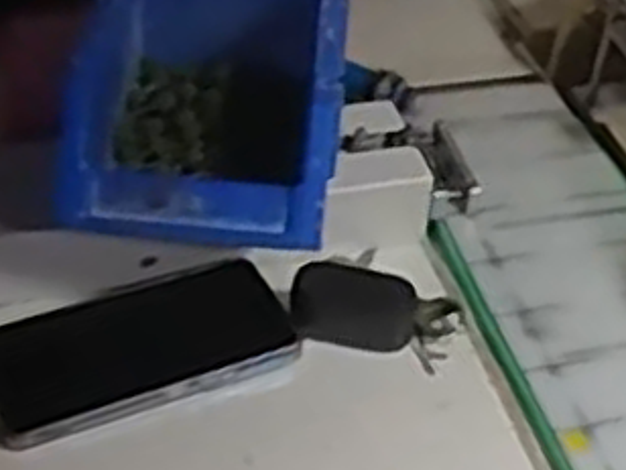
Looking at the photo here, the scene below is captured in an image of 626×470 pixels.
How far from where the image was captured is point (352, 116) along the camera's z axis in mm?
715

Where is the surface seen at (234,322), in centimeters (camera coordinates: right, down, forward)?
(-3.8, 4.3, 65.5)

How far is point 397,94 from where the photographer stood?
768 mm

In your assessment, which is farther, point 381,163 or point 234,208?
point 381,163

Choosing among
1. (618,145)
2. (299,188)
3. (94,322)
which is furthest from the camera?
(618,145)

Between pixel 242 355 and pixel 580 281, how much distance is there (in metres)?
0.178

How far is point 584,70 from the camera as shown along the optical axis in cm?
80.7

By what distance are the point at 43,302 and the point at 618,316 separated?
0.938ft

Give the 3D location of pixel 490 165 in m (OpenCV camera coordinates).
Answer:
(0.100, -0.039, 0.741)

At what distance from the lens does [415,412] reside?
0.620m

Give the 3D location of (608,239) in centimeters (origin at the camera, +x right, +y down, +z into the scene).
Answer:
(15.8, 0.2, 70.4)

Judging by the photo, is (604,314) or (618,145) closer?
(604,314)

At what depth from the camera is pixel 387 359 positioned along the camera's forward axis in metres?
0.643

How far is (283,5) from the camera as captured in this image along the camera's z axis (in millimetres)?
708

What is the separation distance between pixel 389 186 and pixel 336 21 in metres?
0.089

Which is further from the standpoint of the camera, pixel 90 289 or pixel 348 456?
pixel 90 289

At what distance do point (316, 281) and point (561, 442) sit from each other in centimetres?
14.0

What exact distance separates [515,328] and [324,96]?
0.155m

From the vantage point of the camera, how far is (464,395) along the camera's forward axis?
2.056 feet

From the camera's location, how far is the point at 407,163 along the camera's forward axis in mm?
689

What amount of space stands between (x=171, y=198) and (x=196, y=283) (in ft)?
0.296

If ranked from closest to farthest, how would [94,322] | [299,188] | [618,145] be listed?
[299,188] → [94,322] → [618,145]

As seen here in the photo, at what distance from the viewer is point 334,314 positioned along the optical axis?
64.9 cm
